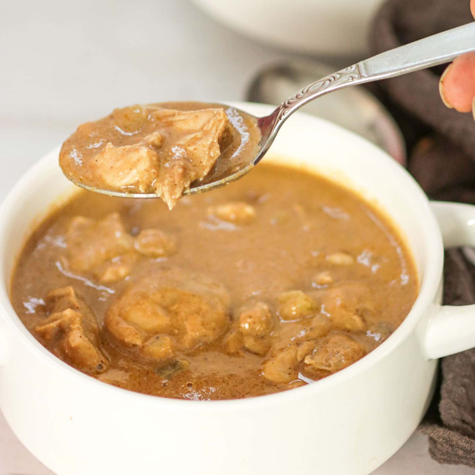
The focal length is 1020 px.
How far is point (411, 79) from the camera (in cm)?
36.4
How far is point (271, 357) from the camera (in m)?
0.280
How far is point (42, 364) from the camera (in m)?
0.255
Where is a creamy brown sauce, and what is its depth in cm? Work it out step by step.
Location: (216, 286)
Edges: (11, 298), (415, 275)
Size in the image = √((415 - 11)² + (298 - 275)²) = 405 px
Physical size ≈ 12.0 cm
Distance from the camera = focal length × physical size / size in the image = 1020 × 12.0 / 405 = 30.2 cm
